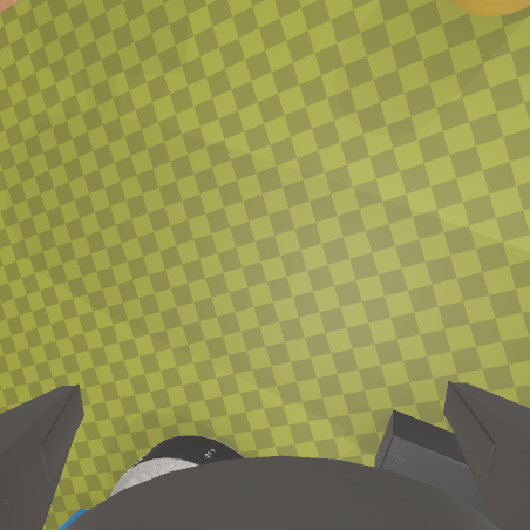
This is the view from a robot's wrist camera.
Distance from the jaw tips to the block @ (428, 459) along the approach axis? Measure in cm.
Looks like 4.8 cm.
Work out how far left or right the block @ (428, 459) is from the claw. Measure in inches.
Looks like 2.8 in to the right.
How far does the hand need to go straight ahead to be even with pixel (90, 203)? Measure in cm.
15.1 cm in the pointing direction.
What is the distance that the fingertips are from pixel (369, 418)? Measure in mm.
roughly 120 mm
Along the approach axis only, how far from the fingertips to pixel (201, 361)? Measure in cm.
That'd be 11.3 cm.
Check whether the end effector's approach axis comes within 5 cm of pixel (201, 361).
no
